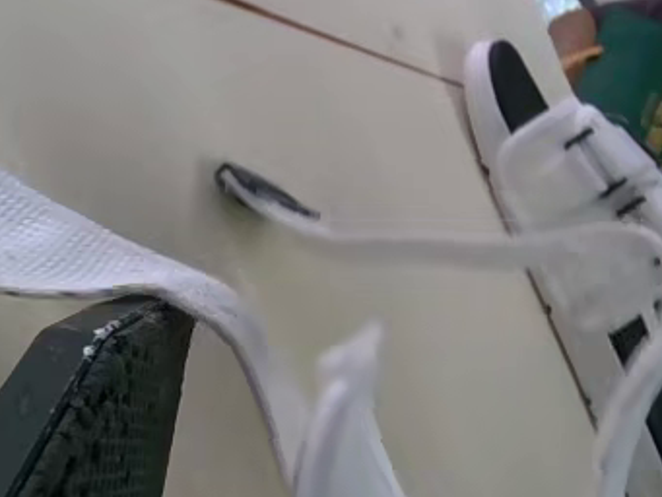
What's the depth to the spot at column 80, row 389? The depth is 0.070 m.
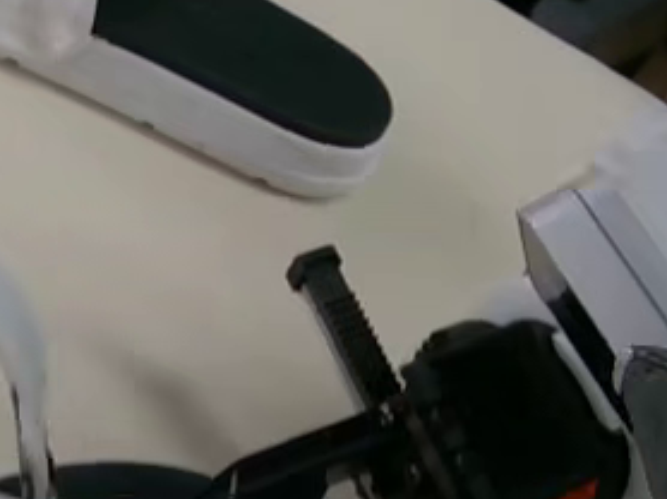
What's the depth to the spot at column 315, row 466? The depth is 0.191 m.
